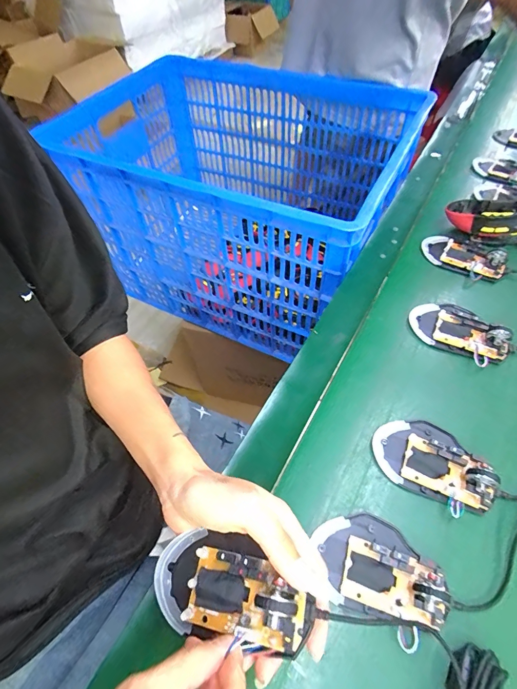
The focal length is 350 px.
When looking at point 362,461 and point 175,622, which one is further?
point 362,461

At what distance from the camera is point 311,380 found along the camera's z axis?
41.0cm

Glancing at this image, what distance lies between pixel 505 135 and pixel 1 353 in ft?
2.914

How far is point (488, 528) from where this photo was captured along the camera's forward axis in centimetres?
31.0

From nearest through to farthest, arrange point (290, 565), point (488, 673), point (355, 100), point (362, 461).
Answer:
point (290, 565), point (488, 673), point (362, 461), point (355, 100)

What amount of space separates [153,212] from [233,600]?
60.6 cm

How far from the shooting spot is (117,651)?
33.3cm

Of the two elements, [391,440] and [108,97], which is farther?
[108,97]

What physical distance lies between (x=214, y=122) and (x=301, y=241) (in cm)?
60.7

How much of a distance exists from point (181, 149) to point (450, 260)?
0.856 m

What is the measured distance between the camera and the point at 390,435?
0.356m

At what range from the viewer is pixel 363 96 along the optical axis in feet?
2.362

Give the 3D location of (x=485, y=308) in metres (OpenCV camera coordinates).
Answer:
(0.287, -0.045, 0.440)

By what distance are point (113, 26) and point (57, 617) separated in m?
2.855

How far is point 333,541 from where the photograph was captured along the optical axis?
1.003ft

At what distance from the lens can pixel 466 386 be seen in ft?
1.273

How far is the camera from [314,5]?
64.1cm

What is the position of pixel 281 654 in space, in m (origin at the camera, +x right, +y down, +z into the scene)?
(0.014, 0.190, 0.214)

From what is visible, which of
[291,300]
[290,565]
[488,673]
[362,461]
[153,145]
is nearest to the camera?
[290,565]

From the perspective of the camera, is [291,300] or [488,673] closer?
[488,673]

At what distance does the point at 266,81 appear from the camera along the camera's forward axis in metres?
0.791

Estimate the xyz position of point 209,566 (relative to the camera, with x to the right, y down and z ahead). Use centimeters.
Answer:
(-3.5, 15.8, 24.8)

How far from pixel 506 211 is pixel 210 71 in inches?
29.18
